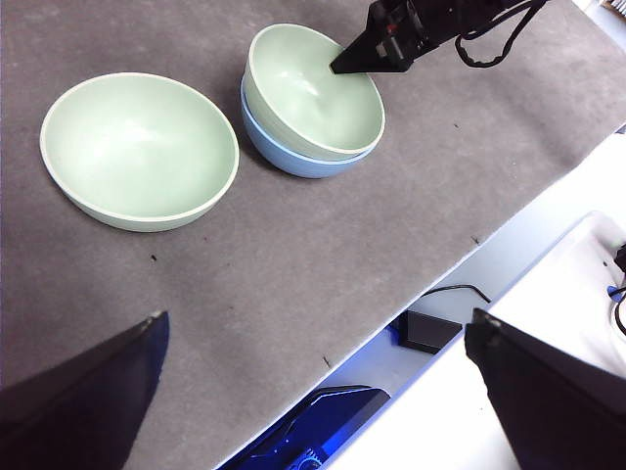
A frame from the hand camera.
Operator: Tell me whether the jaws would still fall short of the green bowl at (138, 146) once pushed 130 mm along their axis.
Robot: yes
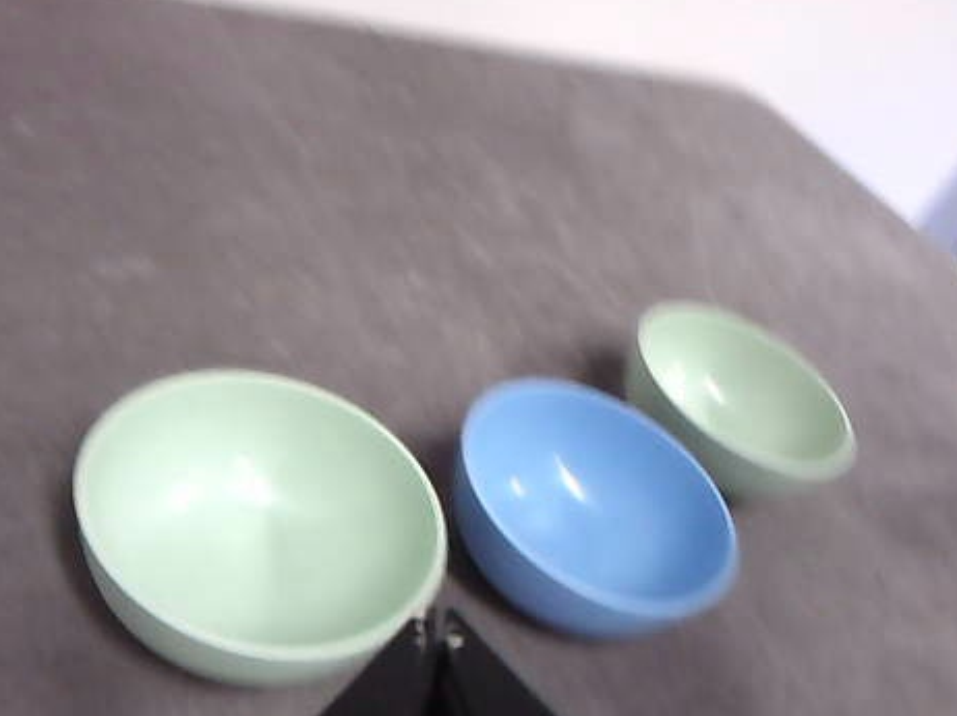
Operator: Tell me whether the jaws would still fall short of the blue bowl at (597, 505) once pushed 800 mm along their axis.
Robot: no
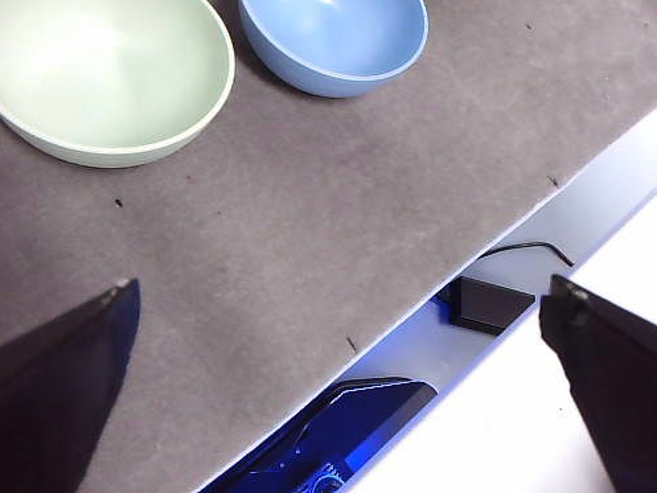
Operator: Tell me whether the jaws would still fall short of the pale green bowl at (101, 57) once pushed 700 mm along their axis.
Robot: no
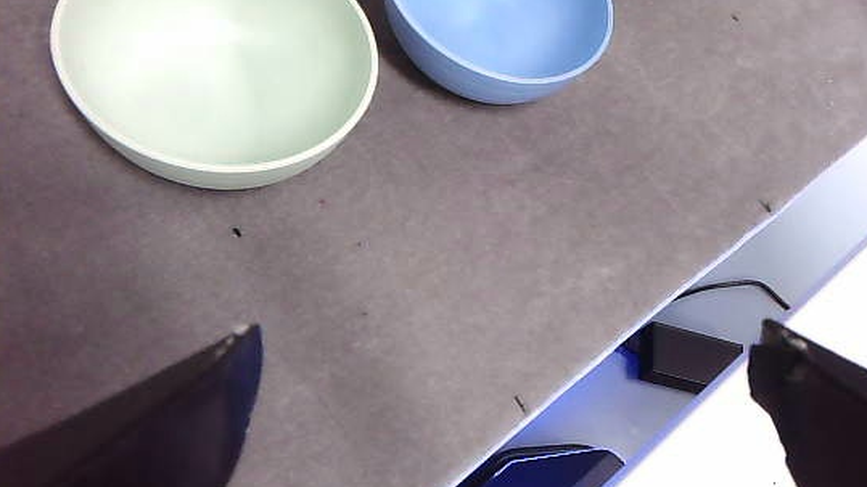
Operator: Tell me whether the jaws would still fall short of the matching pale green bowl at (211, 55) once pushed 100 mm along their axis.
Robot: yes
